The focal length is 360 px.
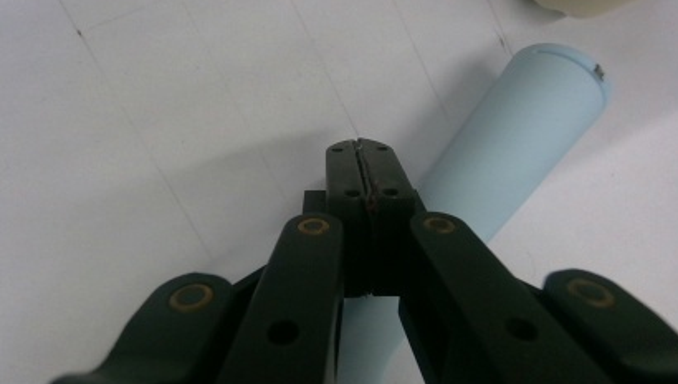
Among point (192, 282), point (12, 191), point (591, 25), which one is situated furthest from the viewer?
point (591, 25)

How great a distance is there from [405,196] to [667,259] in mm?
132

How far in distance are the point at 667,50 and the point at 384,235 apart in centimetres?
14.0

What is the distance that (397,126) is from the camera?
120mm

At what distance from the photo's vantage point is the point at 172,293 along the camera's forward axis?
0.06 metres

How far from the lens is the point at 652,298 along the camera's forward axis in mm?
141

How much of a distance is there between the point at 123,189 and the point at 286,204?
1.95 inches

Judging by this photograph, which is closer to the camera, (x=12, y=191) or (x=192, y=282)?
(x=192, y=282)

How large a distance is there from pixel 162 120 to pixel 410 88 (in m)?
0.08

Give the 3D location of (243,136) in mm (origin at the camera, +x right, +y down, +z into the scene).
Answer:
(-30, -17, 113)

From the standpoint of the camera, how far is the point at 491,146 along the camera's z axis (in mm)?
108

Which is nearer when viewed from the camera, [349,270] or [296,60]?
[349,270]

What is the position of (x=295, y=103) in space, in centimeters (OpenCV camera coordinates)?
(-1.4, -2.8, 11.4)

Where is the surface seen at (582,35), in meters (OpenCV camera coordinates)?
(0.087, -0.056, 0.128)

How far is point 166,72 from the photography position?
0.354ft

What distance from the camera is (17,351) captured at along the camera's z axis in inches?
4.20

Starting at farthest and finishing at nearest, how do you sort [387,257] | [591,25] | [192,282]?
1. [591,25]
2. [387,257]
3. [192,282]

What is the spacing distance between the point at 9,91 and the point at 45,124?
0.01 m

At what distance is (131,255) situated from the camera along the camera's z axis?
0.11 meters

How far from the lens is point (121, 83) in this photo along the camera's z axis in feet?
0.35

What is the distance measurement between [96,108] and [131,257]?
46 millimetres

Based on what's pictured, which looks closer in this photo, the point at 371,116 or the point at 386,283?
the point at 386,283

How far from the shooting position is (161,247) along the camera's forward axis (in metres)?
0.11
